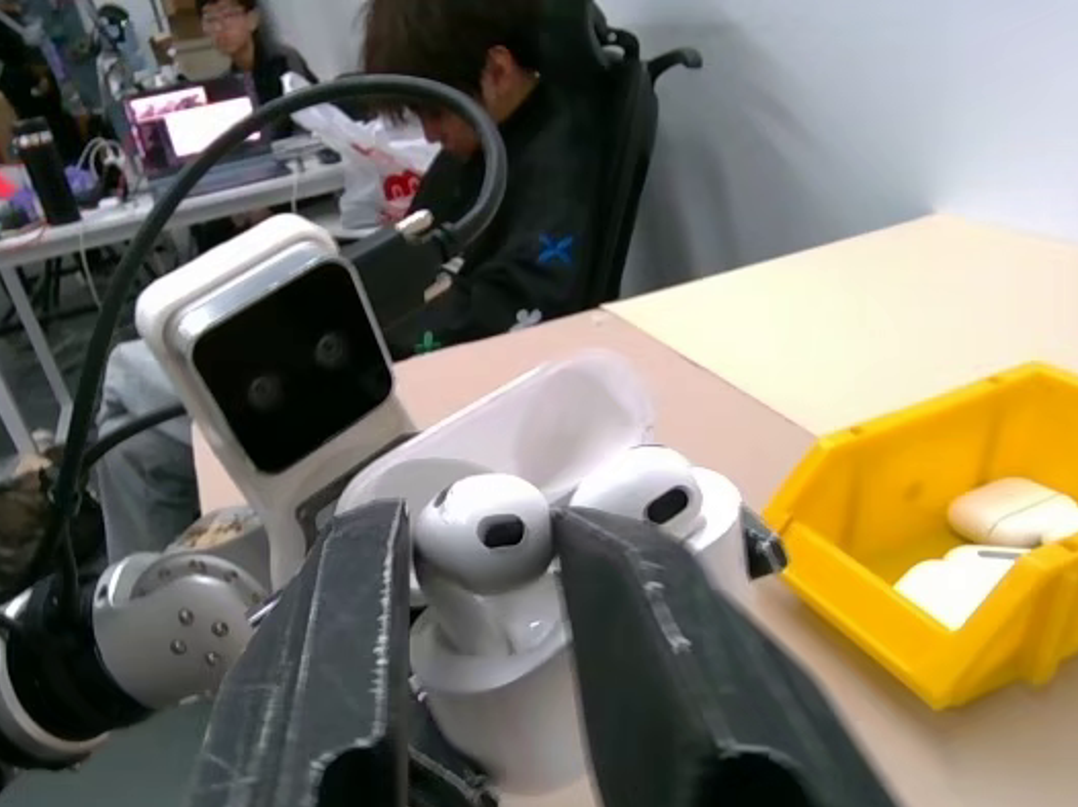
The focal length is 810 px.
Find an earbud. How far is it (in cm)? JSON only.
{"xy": [648, 482], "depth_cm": 12.1}
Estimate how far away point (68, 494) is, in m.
0.243
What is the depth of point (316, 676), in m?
0.063
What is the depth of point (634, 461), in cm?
12.3
